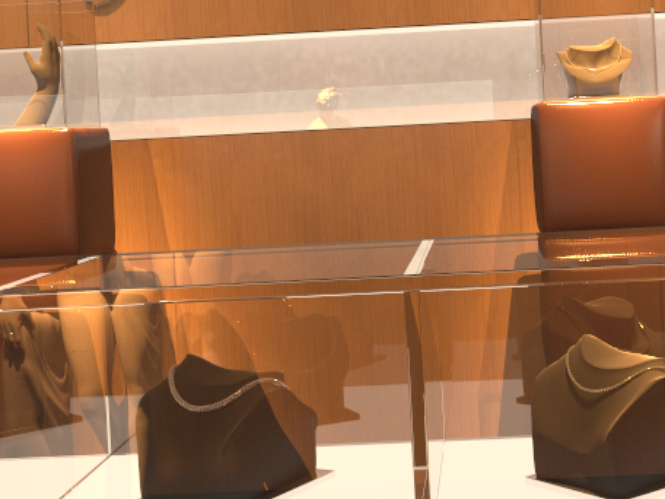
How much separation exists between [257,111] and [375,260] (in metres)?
3.37

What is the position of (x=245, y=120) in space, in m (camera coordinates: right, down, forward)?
(-0.36, -0.53, 5.35)

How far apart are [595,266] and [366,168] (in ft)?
11.6

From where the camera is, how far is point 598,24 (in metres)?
4.39

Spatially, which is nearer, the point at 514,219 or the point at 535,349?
the point at 535,349

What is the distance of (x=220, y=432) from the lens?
1871 mm

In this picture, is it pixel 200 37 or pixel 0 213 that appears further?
pixel 200 37

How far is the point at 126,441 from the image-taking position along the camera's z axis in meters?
1.89

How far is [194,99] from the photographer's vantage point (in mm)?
5369

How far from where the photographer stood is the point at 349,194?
17.5ft

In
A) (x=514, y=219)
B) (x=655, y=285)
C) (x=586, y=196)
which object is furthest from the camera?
(x=514, y=219)

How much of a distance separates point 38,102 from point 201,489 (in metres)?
3.02

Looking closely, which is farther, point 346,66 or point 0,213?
point 346,66

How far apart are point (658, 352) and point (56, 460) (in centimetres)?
86

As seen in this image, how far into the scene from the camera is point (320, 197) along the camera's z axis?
5.34 metres

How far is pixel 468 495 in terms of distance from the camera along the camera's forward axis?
72.3 inches

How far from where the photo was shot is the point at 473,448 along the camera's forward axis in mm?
1831

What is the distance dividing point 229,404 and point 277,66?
3.59 m

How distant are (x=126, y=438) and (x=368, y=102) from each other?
139 inches

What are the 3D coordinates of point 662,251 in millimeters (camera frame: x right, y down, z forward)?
(495, 4, 1918)

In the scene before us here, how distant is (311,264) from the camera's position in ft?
6.70

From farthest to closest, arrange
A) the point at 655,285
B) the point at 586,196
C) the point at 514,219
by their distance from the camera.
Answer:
the point at 514,219, the point at 586,196, the point at 655,285

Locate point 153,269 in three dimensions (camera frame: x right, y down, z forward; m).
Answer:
(-0.29, 0.03, 2.13)
